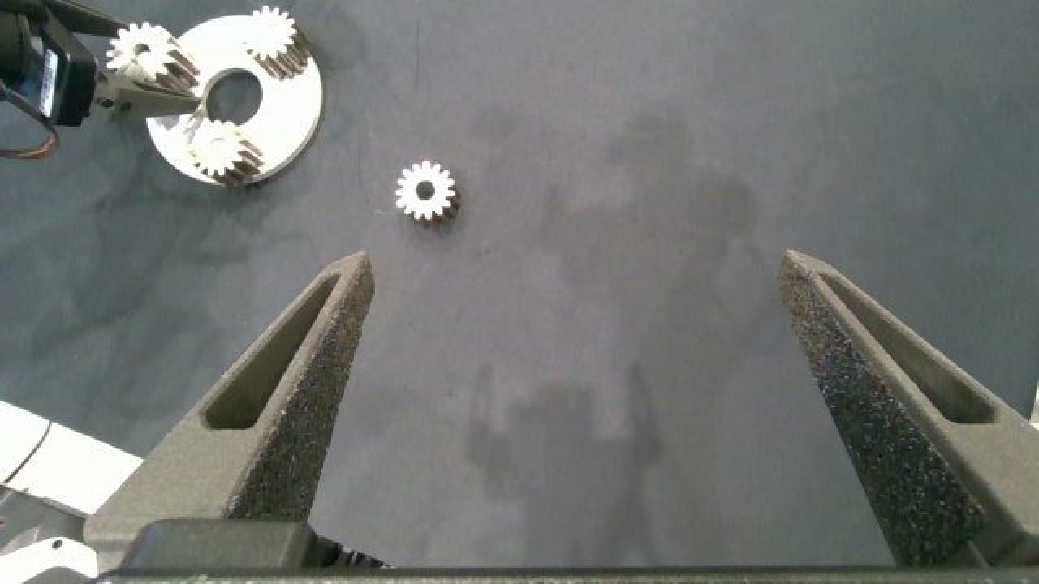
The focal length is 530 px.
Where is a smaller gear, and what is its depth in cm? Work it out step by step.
Pixel: (224, 154)
Edge pixels: (198, 128), (250, 180)
Span in the image = √((250 - 198)² + (180 - 128)²) = 74 px
Actual span ≈ 5.6 cm
Depth = focal length · actual span / span in the image = 530 · 5.6 / 74 = 40.1 cm
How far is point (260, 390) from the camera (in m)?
0.088
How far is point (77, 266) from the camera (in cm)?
40.3
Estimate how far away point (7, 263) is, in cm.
40.6
